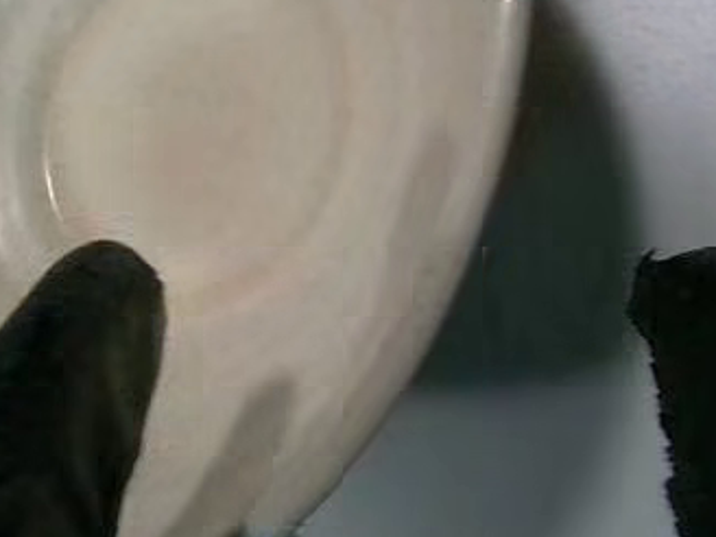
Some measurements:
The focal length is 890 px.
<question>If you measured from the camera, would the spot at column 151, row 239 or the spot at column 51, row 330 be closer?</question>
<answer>the spot at column 51, row 330</answer>
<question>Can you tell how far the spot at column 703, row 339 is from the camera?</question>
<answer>0.089 metres</answer>
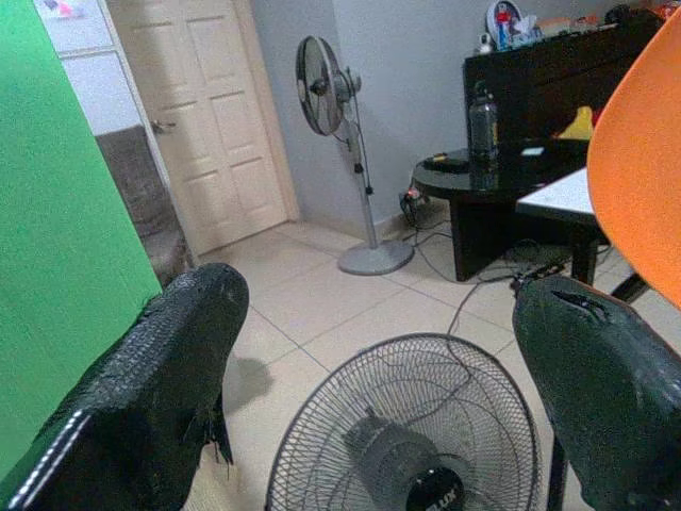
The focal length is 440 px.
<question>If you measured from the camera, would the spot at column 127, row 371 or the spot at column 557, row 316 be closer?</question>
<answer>the spot at column 127, row 371</answer>
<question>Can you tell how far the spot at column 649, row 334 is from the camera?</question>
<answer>0.068 metres</answer>
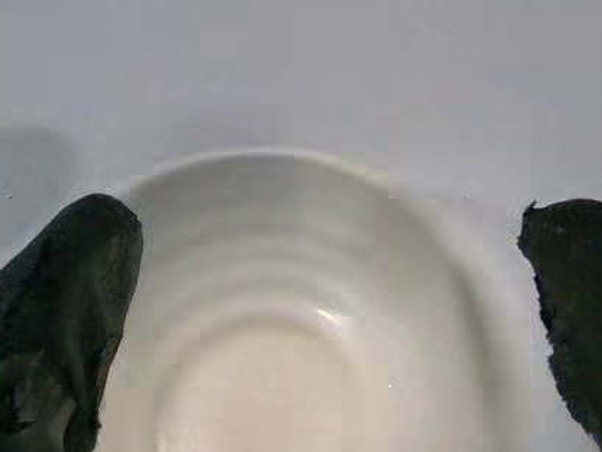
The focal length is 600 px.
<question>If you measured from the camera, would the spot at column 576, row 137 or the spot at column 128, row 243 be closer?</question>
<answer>the spot at column 128, row 243</answer>
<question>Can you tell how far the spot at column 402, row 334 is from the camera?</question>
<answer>0.198 metres</answer>
